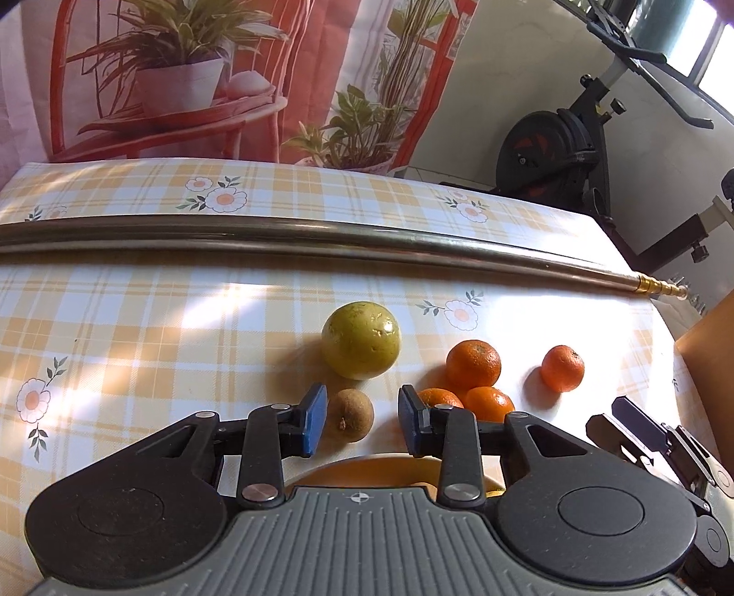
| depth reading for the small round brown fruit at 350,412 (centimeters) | 17.2 |
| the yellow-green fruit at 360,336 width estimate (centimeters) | 4.5 |
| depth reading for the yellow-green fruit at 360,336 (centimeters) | 18.7 |
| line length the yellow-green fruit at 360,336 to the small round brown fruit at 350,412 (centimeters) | 4.2 |
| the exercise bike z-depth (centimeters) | 96.6 |
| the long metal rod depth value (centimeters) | 23.2 |
